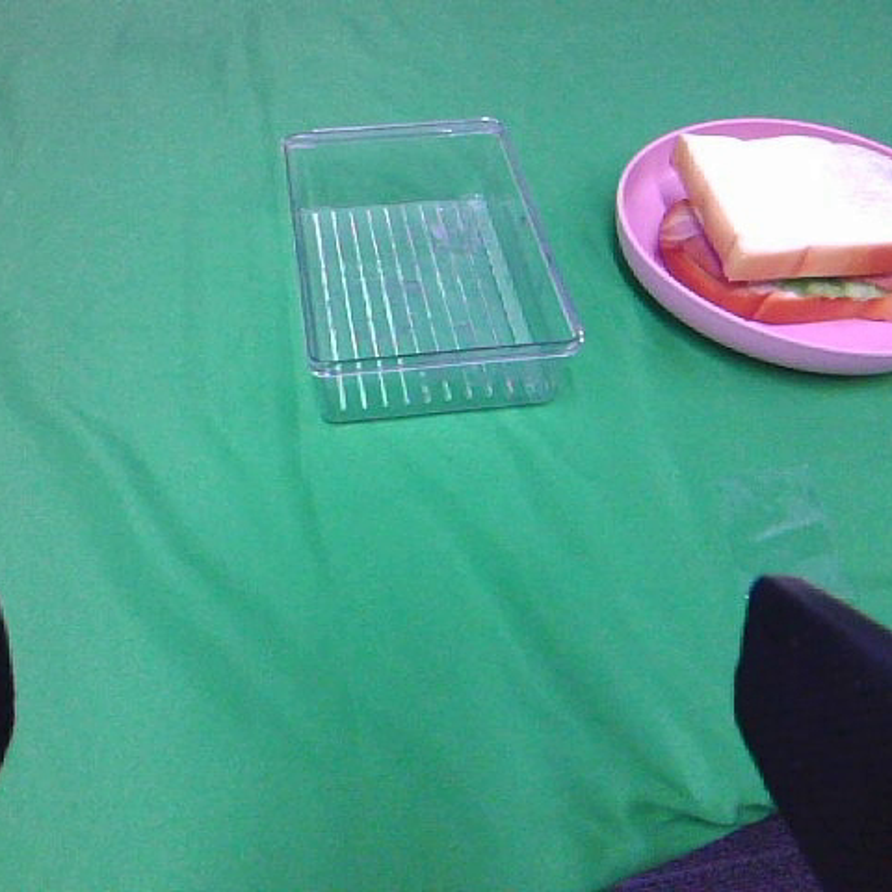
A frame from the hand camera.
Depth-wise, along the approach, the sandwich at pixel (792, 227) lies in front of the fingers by 38.0cm.
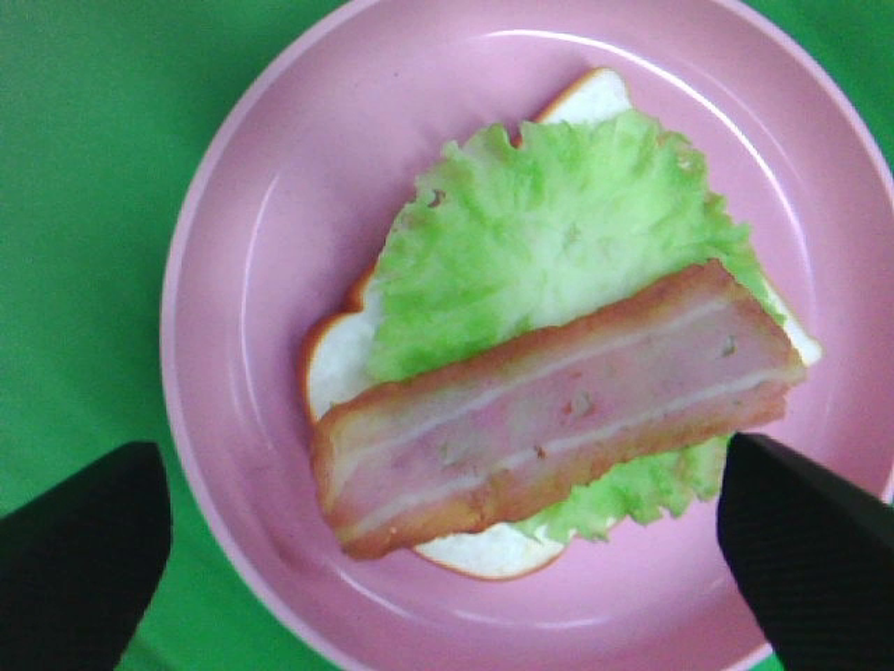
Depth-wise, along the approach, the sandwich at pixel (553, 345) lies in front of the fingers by 7.0cm.
